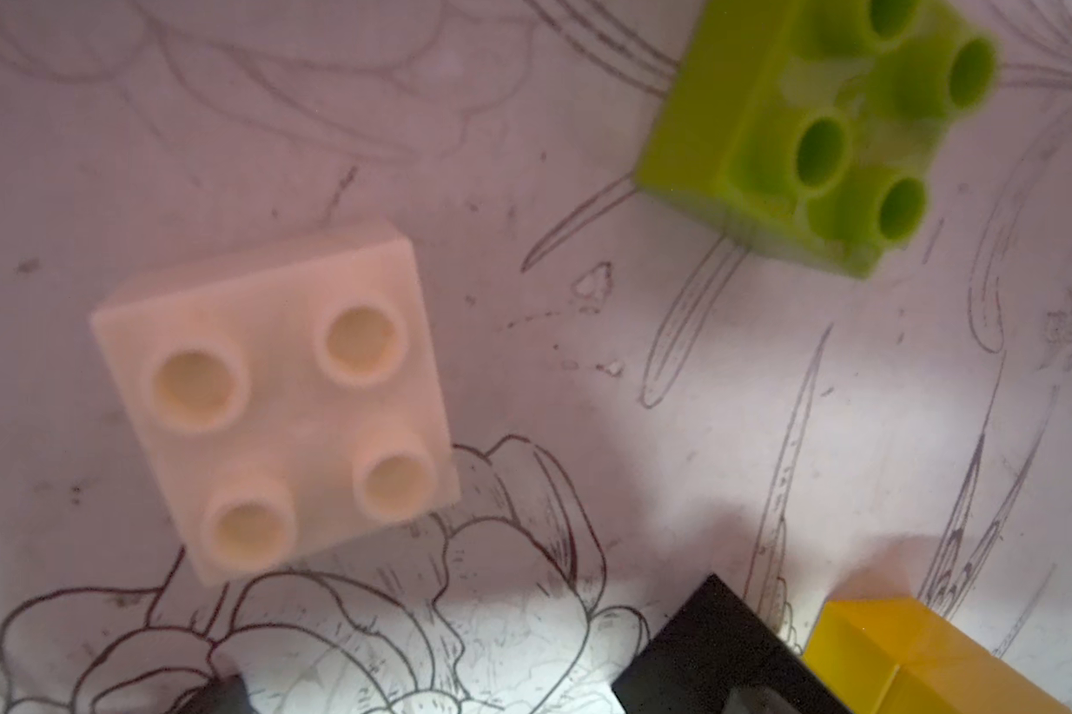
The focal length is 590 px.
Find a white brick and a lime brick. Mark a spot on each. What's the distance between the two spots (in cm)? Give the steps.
White brick: at (274, 405), depth ≈ 6.1 cm
Lime brick: at (813, 86), depth ≈ 7.0 cm
Offset in the image plane ≈ 7.0 cm
Depth offset = 7.0 - 6.1 = 0.9 cm
Total distance = √(offset in the image plane² + depth offset²) = √(7.0² + 0.9²) = 7.1 cm
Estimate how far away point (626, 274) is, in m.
0.093
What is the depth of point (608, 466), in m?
0.105
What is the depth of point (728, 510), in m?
0.118
